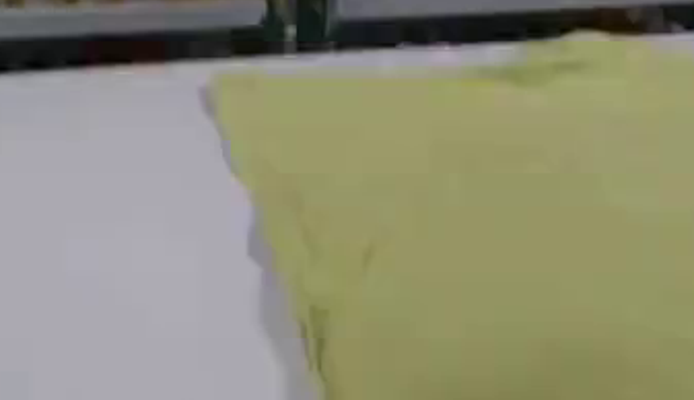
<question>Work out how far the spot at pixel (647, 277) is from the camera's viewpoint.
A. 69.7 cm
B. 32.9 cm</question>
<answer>B. 32.9 cm</answer>
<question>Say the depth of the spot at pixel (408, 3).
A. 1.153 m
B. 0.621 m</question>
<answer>A. 1.153 m</answer>
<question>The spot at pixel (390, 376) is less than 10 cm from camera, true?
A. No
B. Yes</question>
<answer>A. No</answer>
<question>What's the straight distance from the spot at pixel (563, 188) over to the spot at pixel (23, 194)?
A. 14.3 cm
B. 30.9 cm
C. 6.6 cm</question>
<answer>B. 30.9 cm</answer>
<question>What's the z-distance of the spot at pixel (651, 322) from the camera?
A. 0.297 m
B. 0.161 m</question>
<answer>A. 0.297 m</answer>
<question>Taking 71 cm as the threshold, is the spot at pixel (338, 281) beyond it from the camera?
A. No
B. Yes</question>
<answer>A. No</answer>
